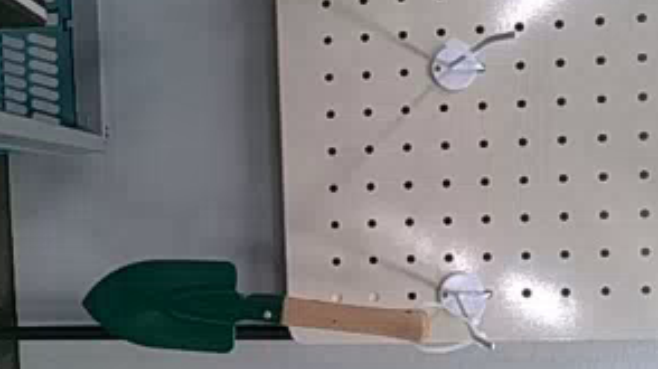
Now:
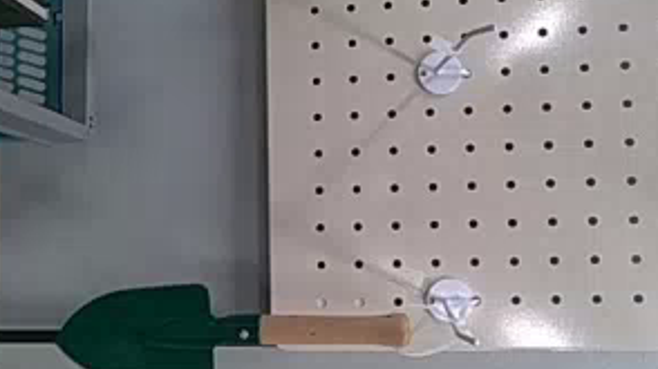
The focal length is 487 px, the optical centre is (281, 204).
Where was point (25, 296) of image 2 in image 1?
[44, 294]
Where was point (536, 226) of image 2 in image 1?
[547, 221]
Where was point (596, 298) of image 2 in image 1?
[605, 290]
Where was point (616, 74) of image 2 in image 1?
[632, 67]
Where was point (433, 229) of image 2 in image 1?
[446, 225]
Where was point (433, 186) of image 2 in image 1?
[446, 182]
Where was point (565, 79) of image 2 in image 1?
[580, 72]
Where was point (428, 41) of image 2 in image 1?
[442, 34]
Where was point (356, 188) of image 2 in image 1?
[370, 186]
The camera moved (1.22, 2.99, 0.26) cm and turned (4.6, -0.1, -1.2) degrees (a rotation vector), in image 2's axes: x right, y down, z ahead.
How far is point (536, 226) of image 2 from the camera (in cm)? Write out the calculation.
In image 1: (547, 221)
Lens distortion: small
Without the rotation = (547, 221) rotated by (-4.6, 0.1, 1.2) degrees = (549, 266)
Shift in y = 266 − 226 = 40 px
Pixels from centre = 266 − 204 = 62 px
Depth = (focal length × move down − pixels from centre × move ahead) / shift = (487 × 2.99 − 62 × 0.26) / 40 = (1456.13 − 16.12) / 40 = 1440.01 / 40 = 36.0 cm
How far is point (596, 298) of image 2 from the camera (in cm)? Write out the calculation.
In image 1: (605, 290)
Lens distortion: small
Without the rotation = (605, 290) rotated by (-4.6, 0.1, 1.2) degrees = (610, 338)
Shift in y = 338 − 298 = 40 px
Pixels from centre = 338 − 204 = 134 px
Depth = (focal length × move down − pixels from centre × move ahead) / shift = (487 × 2.99 − 134 × 0.26) / 40 = (1456.13 − 34.84) / 40 = 1421.29 / 40 = 35.5 cm
